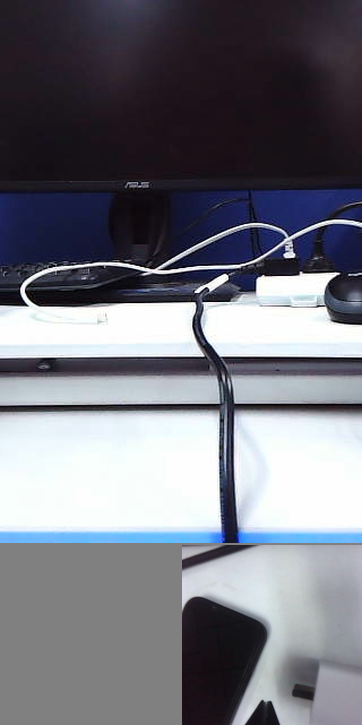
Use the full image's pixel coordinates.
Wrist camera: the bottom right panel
lateral gap from the jaws to the black phone at (212, 665) (m; positive means left) = +0.055
the black phone at (212, 665) forward offset from the fingertips along the gripper's pointing direction (m) = 0.056
